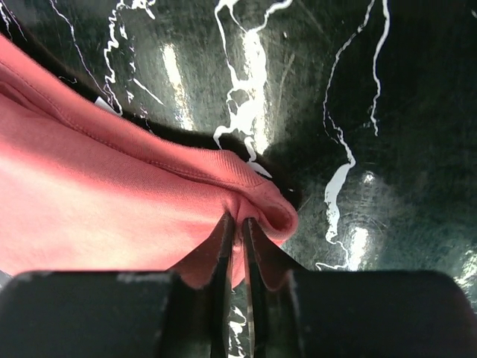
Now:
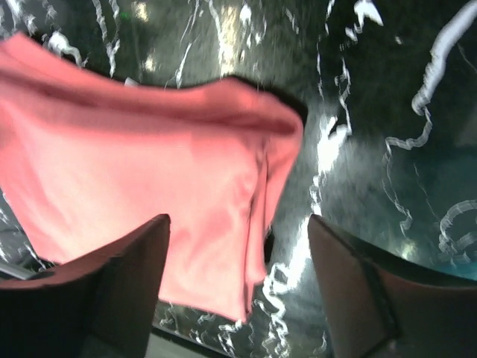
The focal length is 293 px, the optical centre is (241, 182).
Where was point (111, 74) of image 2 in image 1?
hidden
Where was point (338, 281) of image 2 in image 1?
on the gripper
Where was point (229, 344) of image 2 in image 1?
out of view
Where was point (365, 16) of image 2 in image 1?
[257, 171]
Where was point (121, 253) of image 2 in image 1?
on the gripper
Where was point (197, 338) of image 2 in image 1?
out of view
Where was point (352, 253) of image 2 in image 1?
on the gripper
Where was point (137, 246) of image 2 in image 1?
on the gripper
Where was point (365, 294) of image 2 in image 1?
on the gripper
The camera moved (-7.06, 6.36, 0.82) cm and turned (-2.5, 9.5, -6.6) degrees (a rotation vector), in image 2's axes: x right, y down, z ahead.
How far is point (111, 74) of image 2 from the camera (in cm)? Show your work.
Match in image 1: hidden, so can't triangulate
Depth by eye ≈ 19.5 cm
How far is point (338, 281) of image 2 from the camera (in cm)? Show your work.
Match in image 1: it moves with the camera, so can't triangulate
Depth by eye ≈ 10.5 cm
